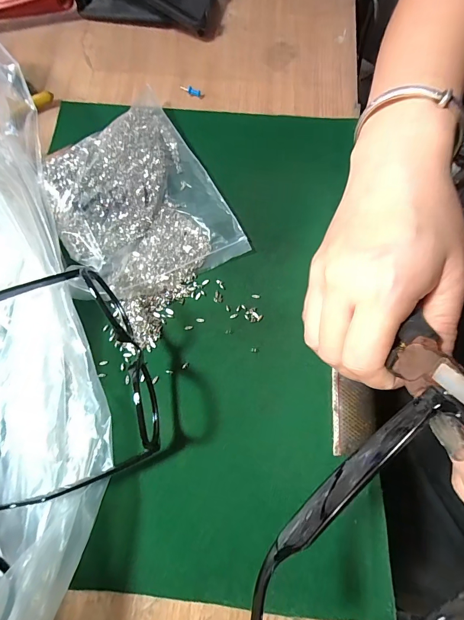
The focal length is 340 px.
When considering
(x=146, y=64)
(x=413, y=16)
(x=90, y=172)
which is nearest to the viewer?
(x=413, y=16)

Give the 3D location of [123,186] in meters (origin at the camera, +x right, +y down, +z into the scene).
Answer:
(-0.097, -0.111, 0.303)

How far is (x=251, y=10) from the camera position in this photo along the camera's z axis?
0.392 meters

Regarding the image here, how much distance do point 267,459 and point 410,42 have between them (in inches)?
12.76

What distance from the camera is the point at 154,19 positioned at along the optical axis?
0.372m

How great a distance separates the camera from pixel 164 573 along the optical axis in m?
0.243

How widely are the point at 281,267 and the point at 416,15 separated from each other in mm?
194

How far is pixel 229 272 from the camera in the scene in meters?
0.300

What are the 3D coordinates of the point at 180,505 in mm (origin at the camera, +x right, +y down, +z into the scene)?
(-39, 148, 256)

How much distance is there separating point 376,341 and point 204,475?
0.181 m

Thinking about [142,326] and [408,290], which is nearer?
[408,290]

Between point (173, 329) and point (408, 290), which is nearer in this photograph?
point (408, 290)

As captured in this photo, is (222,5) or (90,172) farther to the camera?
(222,5)

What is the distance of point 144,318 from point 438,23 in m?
0.301

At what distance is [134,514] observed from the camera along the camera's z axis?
254 millimetres

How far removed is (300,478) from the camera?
0.258 meters

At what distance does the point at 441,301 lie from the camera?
0.153 m

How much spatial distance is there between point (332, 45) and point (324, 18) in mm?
45

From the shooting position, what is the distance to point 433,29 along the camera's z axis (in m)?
0.232

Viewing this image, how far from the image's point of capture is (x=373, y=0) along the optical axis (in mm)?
430

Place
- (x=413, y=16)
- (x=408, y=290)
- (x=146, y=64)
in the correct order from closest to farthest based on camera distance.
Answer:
(x=408, y=290)
(x=413, y=16)
(x=146, y=64)

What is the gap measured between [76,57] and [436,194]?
1.375 ft

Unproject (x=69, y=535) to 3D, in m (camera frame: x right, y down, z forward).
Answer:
(-0.108, 0.150, 0.224)
